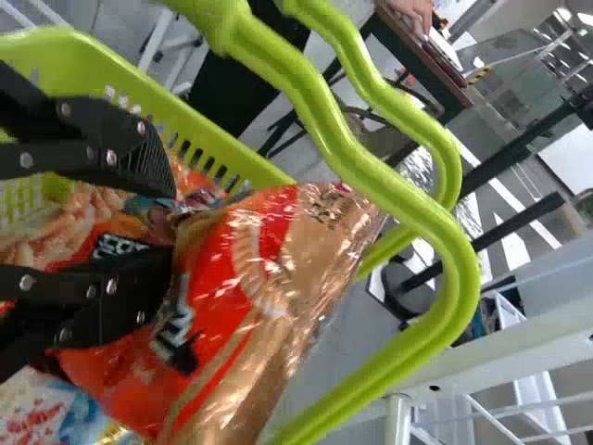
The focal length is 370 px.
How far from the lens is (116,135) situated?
0.445ft

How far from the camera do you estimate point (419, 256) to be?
236.7cm

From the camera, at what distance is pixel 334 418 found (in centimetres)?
12.5

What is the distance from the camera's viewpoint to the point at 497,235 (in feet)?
5.569

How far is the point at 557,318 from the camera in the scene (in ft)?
0.490

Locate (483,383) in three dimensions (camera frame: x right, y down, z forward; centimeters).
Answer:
(8.6, 7.7, 17.1)

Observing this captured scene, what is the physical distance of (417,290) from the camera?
2.096 metres

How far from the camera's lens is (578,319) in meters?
0.143

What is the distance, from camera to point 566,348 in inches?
5.70

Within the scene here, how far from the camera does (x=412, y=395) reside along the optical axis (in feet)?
0.619
